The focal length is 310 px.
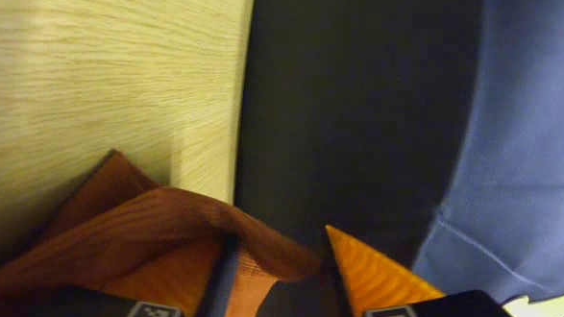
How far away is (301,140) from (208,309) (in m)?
0.187

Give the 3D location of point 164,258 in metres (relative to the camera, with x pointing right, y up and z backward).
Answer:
(-0.047, -0.049, -0.114)

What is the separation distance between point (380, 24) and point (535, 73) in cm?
12.5

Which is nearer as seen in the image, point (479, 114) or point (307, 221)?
point (479, 114)

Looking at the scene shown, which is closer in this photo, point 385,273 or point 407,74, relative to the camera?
point 385,273

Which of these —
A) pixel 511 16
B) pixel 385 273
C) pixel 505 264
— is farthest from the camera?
pixel 505 264

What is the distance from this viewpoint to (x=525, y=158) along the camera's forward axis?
17.8cm

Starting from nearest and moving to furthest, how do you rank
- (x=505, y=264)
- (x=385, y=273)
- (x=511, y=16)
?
(x=385, y=273) → (x=511, y=16) → (x=505, y=264)

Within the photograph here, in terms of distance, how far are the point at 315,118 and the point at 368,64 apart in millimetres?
63

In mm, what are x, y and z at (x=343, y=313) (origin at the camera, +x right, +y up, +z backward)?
(18, -54, -81)

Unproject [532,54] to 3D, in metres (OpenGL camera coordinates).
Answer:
(0.179, 0.073, -0.151)

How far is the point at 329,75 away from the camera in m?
0.224

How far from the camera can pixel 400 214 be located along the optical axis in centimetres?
22.4

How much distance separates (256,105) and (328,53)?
3.25 inches

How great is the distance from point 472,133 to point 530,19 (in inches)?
4.23

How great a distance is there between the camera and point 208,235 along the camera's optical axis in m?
0.137

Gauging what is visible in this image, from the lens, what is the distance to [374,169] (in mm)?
226

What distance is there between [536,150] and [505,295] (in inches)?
7.69

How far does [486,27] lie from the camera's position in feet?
0.520

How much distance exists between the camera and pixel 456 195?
0.657 ft

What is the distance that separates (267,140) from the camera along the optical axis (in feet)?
0.876

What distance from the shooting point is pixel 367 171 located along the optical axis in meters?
0.230

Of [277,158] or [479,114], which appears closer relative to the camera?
[479,114]
